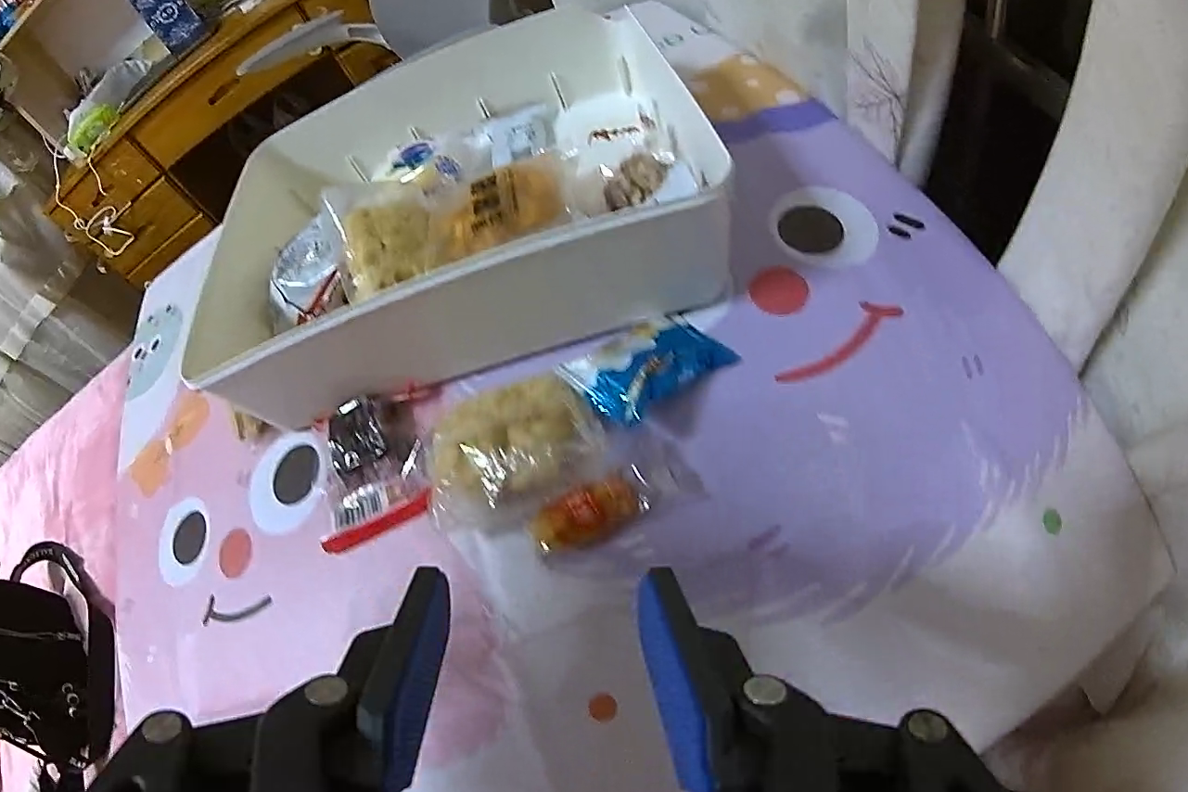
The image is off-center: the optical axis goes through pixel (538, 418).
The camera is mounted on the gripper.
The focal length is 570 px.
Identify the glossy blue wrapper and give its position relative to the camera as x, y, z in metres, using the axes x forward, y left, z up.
(0.251, -0.050, 0.030)

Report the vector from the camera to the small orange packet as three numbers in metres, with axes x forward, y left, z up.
(0.245, -0.019, -0.034)

